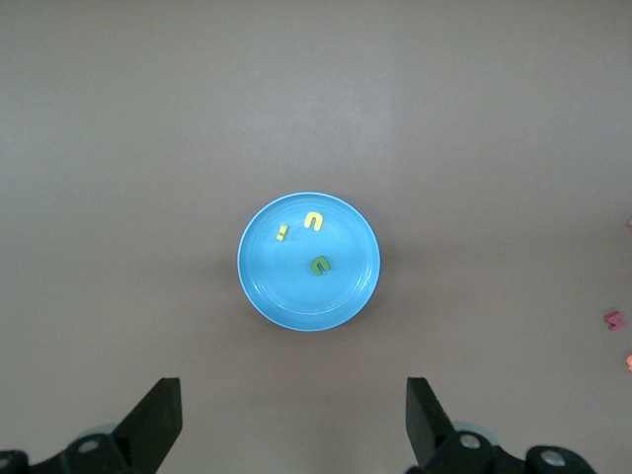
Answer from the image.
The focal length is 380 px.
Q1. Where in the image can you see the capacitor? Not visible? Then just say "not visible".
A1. not visible

Q2. Where in the image do you see the blue plate, and how far from the camera (in inches)? Not visible? Then just say "not visible".
A2. x=258, y=286, 21.6 inches

